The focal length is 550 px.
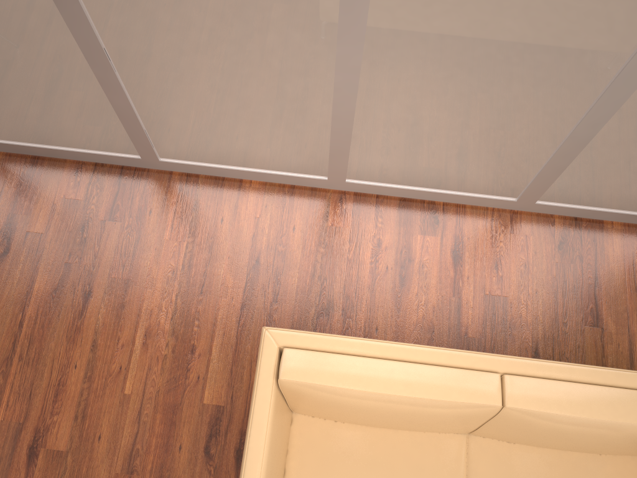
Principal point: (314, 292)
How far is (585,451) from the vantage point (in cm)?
221

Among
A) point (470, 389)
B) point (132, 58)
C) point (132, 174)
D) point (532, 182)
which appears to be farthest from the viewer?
point (132, 174)

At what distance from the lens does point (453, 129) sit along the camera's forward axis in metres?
2.41

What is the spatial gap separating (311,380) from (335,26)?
1.25 m

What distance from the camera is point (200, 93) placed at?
238 cm

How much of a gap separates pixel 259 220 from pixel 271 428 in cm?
140

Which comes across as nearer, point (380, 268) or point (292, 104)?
point (292, 104)

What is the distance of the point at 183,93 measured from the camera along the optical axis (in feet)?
7.85

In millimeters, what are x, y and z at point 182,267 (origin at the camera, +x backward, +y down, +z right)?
(-2942, -134, -707)

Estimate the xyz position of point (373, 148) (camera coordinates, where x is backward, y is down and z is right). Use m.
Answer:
(-2.63, -0.69, 0.28)

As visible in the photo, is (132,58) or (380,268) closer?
(132,58)

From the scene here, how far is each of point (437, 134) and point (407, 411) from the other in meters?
1.25

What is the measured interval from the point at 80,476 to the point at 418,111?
2.29 m

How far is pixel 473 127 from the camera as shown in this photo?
2.38m

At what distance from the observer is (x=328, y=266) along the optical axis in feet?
9.69

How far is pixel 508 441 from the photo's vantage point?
89.4 inches

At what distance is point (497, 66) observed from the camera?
6.61 ft

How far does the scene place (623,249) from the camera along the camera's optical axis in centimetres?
300

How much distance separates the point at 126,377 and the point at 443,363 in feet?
5.32

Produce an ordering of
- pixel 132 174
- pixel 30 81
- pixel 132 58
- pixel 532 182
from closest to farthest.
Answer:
pixel 132 58 < pixel 30 81 < pixel 532 182 < pixel 132 174

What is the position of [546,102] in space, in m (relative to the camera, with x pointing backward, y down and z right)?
(-2.17, -0.75, 0.92)

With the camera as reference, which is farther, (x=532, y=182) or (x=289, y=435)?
(x=532, y=182)

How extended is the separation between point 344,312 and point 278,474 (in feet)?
3.28
